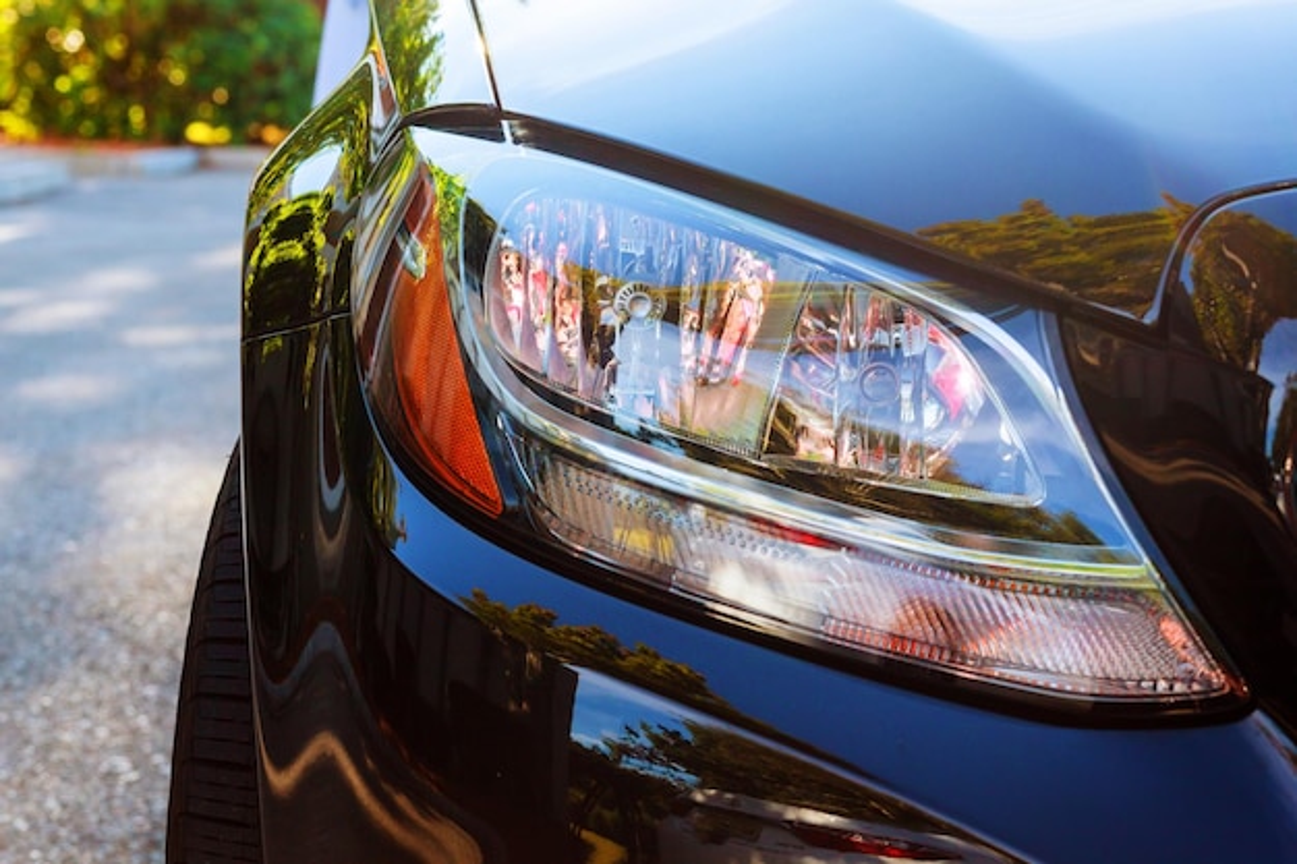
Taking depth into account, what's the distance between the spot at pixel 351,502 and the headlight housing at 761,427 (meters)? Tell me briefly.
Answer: Around 0.24 m, point to point.
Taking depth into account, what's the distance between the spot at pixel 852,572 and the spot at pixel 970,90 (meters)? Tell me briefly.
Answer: Around 0.32 m, point to point.
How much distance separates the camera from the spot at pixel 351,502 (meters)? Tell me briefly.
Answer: Somewhere near 1.25 m.
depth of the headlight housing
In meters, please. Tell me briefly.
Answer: Estimated at 1.23 m.
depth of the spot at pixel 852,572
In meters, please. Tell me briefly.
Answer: 1.20 m or so.
